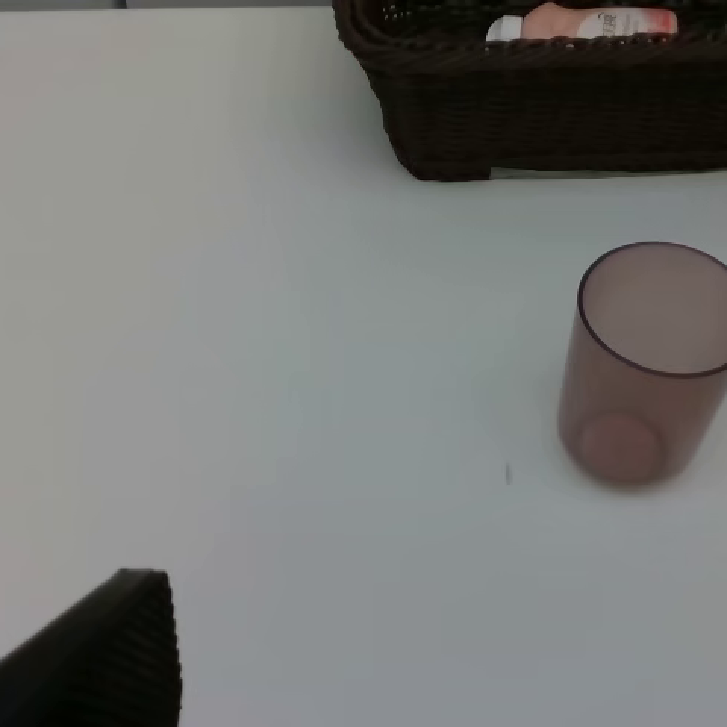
Looking down the gripper's axis, how far ahead of the tips is the dark brown basket near (708, 97)? [cm] Round it. Leave out the unit. 40
how far in front of the tool tip is the mauve cup near (668, 318), along the approach
[cm] Round it. Leave out the unit. 26
how far to strafe and how far to raise or lower to aim at the dark brown basket near (708, 97)
[cm] Round it. right: 14, then up: 2
